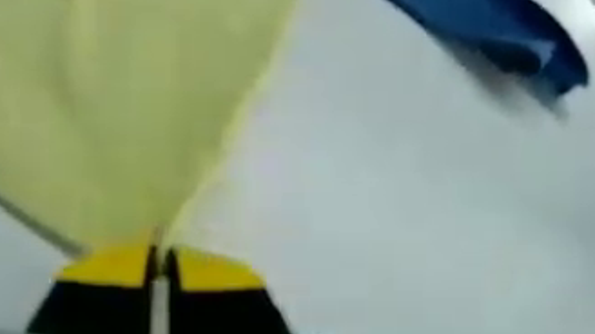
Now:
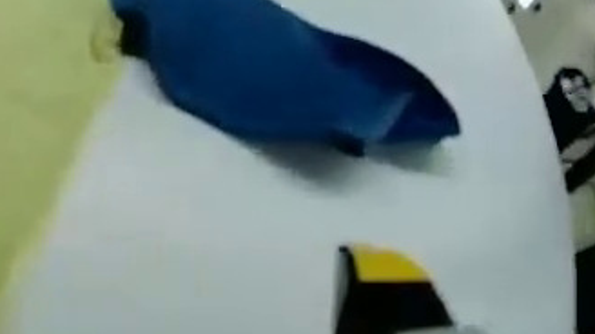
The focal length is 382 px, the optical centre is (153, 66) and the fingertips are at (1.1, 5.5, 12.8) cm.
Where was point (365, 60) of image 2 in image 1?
[516, 6]
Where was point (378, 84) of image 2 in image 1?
[527, 27]
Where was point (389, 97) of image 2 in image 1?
[537, 40]
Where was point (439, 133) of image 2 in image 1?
[573, 81]
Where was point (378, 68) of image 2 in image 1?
[526, 14]
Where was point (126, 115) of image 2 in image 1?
out of view
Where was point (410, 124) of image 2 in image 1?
[555, 67]
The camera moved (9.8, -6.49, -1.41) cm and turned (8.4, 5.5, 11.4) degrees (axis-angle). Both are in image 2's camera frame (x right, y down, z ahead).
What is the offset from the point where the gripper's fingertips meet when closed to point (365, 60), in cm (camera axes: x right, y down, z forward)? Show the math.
Match in image 1: (516, 6)
Lens distortion: too large to triangulate
Estimated depth ≈ 23.7 cm
Right of the camera ≈ 14.7 cm
Down from the camera ≈ -0.4 cm
Offset = (right, down, depth) - fingertips = (14.7, -0.4, 23.7) - (1.1, 5.5, 12.8) = (13.6, -5.9, 10.9) cm
If I closed now, would that point be between the fingertips? no
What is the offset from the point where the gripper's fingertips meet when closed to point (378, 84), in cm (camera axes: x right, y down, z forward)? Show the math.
Match in image 1: (527, 27)
Lens distortion: too large to triangulate
Estimated depth ≈ 22.4 cm
Right of the camera ≈ 15.0 cm
Down from the camera ≈ 1.2 cm
Offset = (right, down, depth) - fingertips = (15.0, 1.2, 22.4) - (1.1, 5.5, 12.8) = (13.9, -4.3, 9.6) cm
If I closed now, would that point be between the fingertips? no
